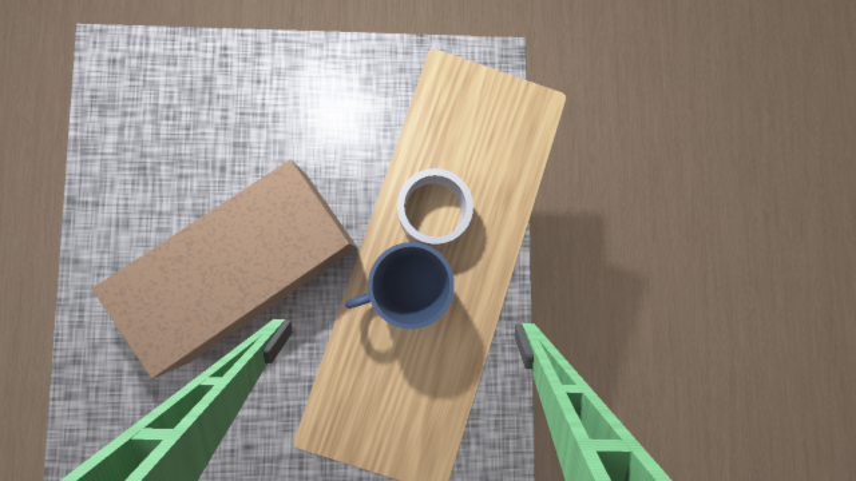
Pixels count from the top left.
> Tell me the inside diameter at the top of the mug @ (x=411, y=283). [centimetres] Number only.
8
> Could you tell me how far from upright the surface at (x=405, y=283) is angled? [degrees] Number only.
90
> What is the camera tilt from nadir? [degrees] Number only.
5
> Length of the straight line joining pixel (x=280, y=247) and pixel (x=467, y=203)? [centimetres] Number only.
22
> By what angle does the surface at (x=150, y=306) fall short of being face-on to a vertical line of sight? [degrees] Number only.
0
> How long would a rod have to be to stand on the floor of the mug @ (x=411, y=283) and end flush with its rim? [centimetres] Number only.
9
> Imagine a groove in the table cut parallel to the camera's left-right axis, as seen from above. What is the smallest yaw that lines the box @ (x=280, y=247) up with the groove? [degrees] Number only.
35
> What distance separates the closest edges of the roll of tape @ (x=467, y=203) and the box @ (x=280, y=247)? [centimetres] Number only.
6
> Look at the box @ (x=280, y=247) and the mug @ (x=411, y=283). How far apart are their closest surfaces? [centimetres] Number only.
4
